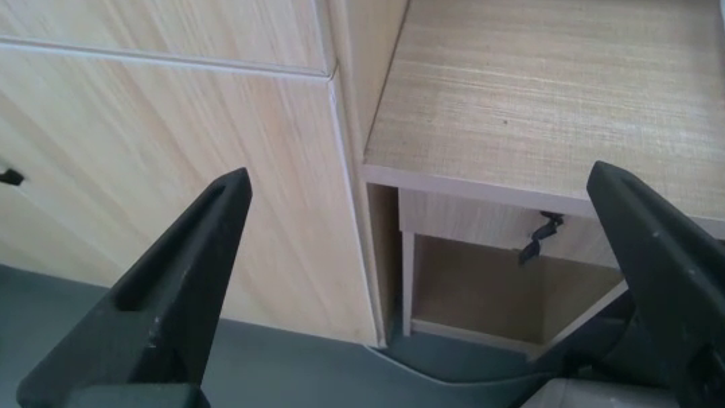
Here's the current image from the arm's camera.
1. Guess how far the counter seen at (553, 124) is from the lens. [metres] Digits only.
0.370
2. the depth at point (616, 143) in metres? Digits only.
0.356
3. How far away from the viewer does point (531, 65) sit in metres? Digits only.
0.407
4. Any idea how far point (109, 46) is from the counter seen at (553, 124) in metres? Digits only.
0.338
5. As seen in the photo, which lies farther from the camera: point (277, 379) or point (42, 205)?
point (277, 379)
